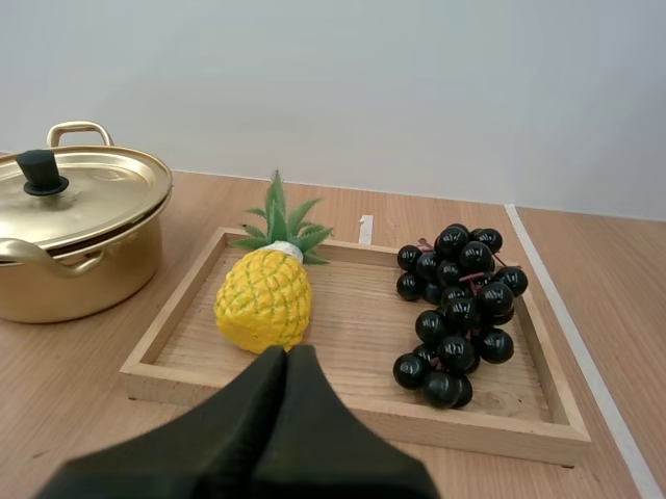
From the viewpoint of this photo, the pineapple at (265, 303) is 9 inches away.
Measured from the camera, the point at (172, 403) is 9 inches away.
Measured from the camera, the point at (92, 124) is 14 inches away.
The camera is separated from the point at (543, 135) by 17 inches.
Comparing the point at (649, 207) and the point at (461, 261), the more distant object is the point at (649, 207).
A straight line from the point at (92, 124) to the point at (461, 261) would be 13 inches long.
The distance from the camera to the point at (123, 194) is 12 inches.
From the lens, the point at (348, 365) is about 10 inches away.
